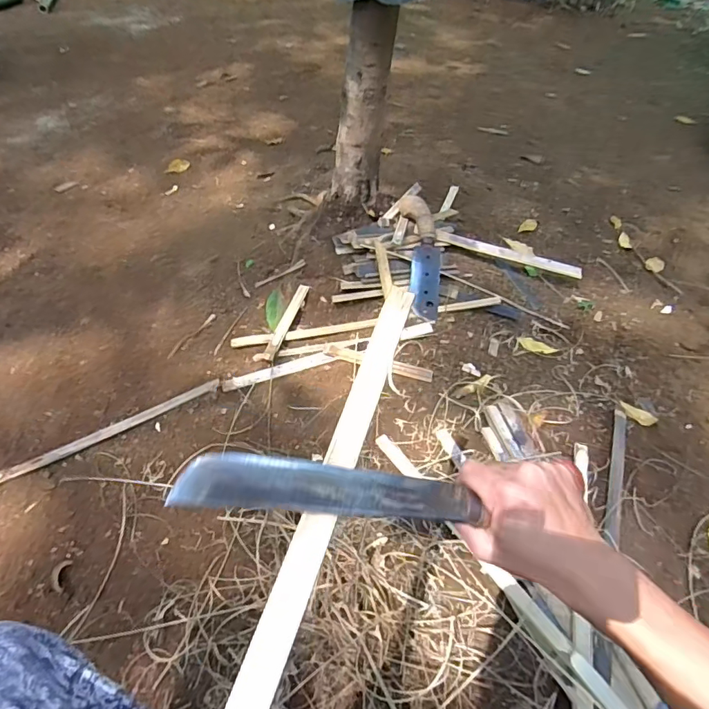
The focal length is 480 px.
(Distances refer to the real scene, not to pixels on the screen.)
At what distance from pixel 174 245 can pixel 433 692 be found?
1259 mm

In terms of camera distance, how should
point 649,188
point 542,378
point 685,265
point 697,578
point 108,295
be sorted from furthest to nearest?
point 649,188
point 685,265
point 108,295
point 542,378
point 697,578

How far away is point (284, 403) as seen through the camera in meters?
1.027

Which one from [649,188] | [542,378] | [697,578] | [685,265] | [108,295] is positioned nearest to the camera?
[697,578]

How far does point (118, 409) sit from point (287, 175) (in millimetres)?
1046

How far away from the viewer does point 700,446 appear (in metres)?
1.044

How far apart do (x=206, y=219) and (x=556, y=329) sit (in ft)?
3.516

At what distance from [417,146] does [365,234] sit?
964 millimetres

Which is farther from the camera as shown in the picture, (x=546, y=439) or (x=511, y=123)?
(x=511, y=123)

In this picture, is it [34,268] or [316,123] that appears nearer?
[34,268]

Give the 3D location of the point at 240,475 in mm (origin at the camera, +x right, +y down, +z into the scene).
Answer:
(-78, 83, 330)

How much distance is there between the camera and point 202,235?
142.7 cm

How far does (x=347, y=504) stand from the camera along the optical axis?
347 millimetres

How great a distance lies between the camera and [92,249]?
1424mm

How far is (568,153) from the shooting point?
77.26 inches

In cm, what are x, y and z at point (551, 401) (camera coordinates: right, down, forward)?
(45.2, 10.7, 110.3)

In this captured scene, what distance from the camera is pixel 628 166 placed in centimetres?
213.4

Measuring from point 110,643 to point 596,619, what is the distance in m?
0.724

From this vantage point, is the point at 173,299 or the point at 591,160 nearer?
the point at 173,299

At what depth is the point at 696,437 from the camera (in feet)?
3.460

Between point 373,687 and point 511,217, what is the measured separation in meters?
1.395

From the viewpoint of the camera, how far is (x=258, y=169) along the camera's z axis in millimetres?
1762

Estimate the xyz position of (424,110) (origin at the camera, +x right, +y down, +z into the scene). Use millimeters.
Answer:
(341, -1185, 2341)
